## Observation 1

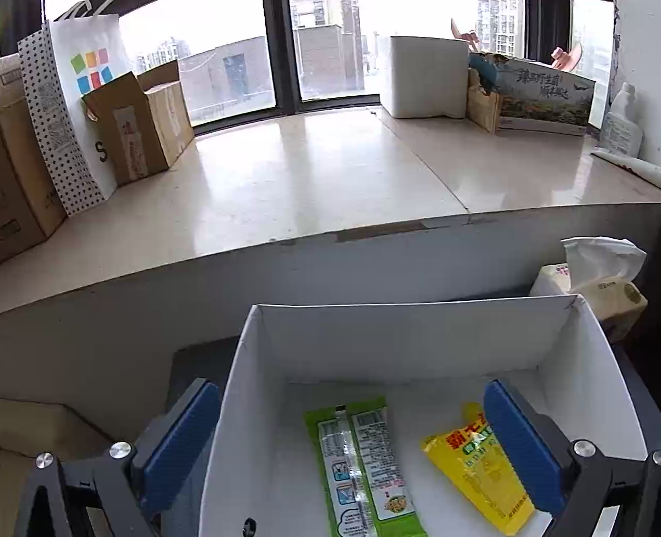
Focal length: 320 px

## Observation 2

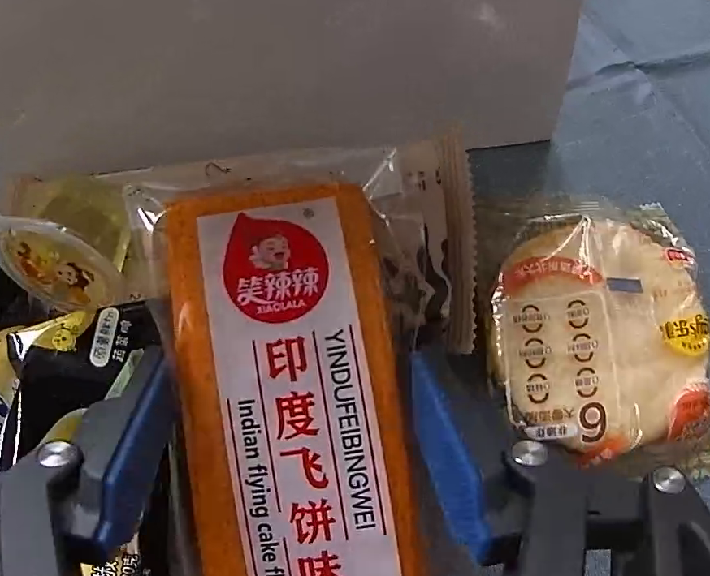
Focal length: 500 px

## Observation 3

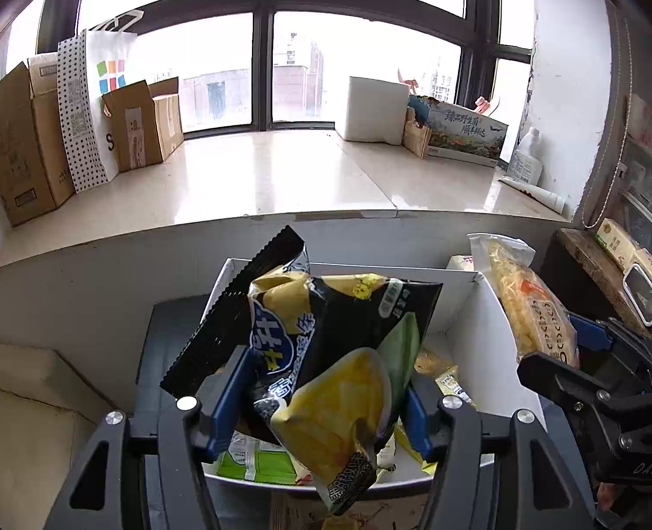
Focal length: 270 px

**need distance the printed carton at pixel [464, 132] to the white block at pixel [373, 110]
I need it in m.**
0.257

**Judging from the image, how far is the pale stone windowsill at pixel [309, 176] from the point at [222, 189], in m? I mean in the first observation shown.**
0.123

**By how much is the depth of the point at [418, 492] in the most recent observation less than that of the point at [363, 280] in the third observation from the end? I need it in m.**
0.173

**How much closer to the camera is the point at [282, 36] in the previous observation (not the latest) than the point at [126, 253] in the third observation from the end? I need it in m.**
0.204

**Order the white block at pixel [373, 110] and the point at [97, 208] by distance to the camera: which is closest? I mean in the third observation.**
point at [97, 208]

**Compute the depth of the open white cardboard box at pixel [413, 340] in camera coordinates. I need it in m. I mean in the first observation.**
0.263

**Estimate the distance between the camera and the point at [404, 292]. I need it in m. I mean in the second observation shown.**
0.134

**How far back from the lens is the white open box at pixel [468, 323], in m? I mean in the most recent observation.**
0.290

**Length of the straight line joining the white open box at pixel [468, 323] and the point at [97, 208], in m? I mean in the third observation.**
0.617

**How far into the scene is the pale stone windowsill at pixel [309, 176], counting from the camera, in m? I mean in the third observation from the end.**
0.412

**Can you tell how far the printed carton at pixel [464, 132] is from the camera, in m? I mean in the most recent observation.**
0.593

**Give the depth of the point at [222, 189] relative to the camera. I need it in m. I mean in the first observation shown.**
0.421

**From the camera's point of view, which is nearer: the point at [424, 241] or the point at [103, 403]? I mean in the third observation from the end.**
point at [424, 241]

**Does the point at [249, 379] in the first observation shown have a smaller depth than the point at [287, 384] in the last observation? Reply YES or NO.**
NO

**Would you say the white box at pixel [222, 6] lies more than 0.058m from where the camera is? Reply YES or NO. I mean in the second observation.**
YES

